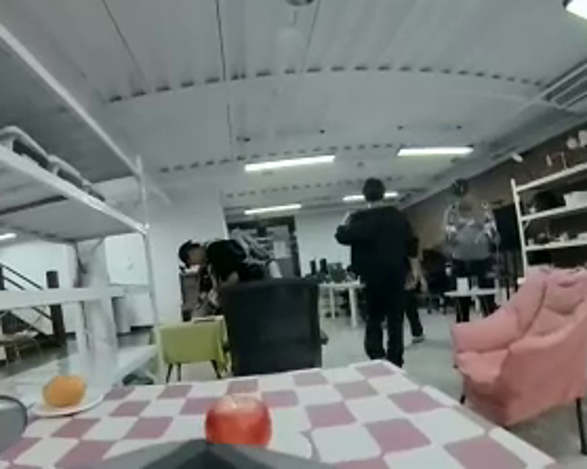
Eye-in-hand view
What's the depth to the spot at pixel (38, 270)? Measure in feet. Answer: 14.6 feet
Please determine whether the spot at pixel (304, 64) is closer to the camera than the spot at pixel (383, 160). True or false? Answer: true
Give the pixel coordinates of an apple. Answer: (238, 419)
